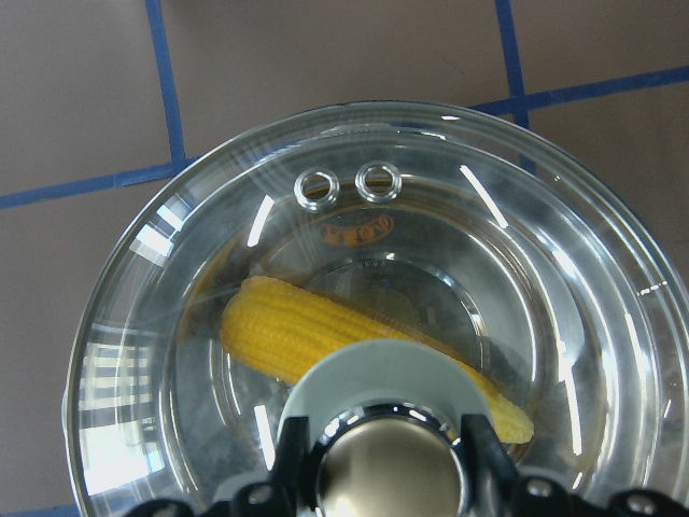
From this vantage point, how far off is the spot at pixel [231, 171] in centimetres? Answer: 21 cm
Based on this photo, what's the distance between the spot at pixel [515, 21] and the spot at pixel [320, 310] in centimetres? Answer: 24 cm
Estimate how far from the lens the spot at pixel [320, 310] is. [centimetres] Answer: 27 cm
Along the viewing direction, how far away is the spot at pixel [515, 21] in centimetres? Answer: 34 cm
If you measured straight from the spot at pixel [65, 248] to the spot at pixel [38, 354] with a ruler, what would you get in centimetres? Answer: 8 cm
